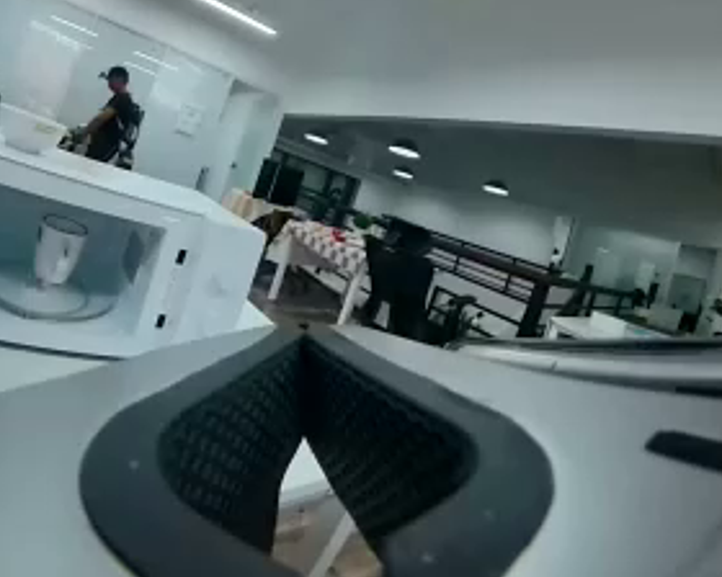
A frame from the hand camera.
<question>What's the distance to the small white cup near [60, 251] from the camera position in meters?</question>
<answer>It's about 0.51 m away.</answer>
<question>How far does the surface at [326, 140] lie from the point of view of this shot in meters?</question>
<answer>Approximately 5.49 m.</answer>
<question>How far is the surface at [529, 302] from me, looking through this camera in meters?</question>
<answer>I'd say 3.06 m.</answer>
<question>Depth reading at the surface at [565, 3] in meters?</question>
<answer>Looks like 2.48 m.</answer>
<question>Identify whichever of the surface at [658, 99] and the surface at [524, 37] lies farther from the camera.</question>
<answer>Probably the surface at [524, 37].</answer>
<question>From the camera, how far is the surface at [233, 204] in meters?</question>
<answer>I'd estimate 4.00 m.</answer>
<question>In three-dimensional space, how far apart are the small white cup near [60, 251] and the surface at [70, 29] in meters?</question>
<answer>It comes to 5.29 m.</answer>
